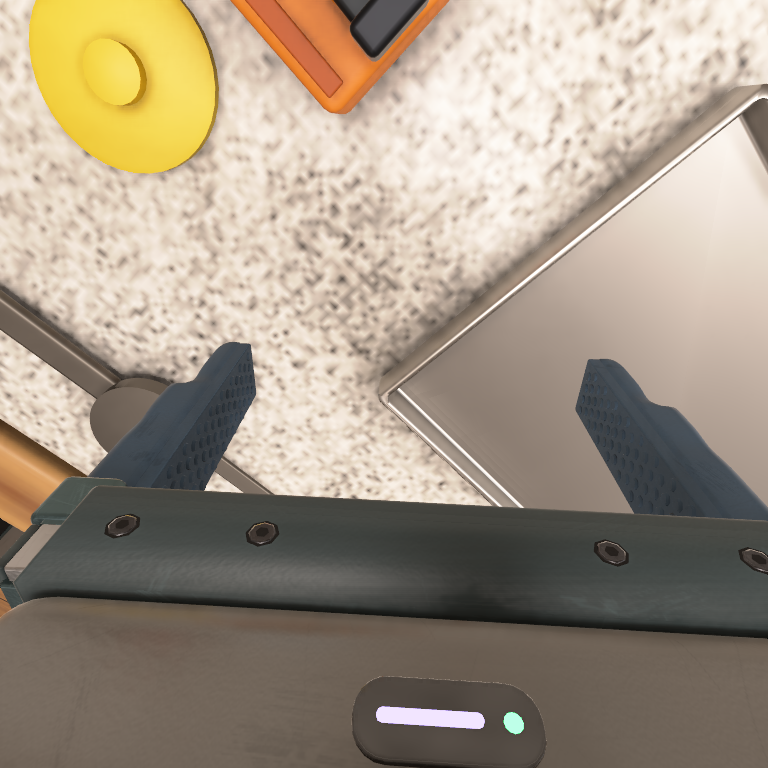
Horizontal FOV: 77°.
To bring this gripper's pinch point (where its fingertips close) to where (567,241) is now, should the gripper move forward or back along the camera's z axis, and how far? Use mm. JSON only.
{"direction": "forward", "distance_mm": 104}

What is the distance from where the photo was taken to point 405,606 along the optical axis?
6.1 centimetres

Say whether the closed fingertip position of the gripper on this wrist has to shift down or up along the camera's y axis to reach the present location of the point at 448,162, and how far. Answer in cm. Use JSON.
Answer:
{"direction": "up", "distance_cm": 12.2}

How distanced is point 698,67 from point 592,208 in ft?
0.265

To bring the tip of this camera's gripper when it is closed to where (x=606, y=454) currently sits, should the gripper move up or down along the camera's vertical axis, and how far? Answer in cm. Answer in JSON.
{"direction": "down", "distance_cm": 2.3}

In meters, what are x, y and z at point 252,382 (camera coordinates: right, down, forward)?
(-0.044, -0.001, 0.161)

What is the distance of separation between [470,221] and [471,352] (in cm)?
8.4

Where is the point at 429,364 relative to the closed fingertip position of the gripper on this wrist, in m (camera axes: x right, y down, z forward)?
(0.020, -0.011, 0.165)

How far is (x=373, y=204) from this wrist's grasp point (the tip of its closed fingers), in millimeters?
158

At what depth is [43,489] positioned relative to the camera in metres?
0.380

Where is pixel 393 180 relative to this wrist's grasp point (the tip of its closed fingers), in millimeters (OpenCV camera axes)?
(-5, -114, 112)

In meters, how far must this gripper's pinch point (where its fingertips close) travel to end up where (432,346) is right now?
0.144

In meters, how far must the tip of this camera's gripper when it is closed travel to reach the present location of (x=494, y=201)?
0.165

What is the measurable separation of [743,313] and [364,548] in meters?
0.338

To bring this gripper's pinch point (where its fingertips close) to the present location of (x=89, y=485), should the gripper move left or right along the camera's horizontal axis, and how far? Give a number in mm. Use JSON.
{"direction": "left", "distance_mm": 67}

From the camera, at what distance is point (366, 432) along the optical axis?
1.179ft

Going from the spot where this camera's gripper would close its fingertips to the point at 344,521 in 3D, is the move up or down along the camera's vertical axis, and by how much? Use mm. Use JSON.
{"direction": "down", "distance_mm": 23}

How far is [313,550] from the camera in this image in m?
0.068

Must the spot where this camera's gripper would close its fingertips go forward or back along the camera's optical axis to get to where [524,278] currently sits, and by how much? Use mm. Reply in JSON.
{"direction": "forward", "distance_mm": 113}

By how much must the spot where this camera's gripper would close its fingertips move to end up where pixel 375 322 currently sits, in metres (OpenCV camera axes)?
(-0.017, -0.038, 0.154)
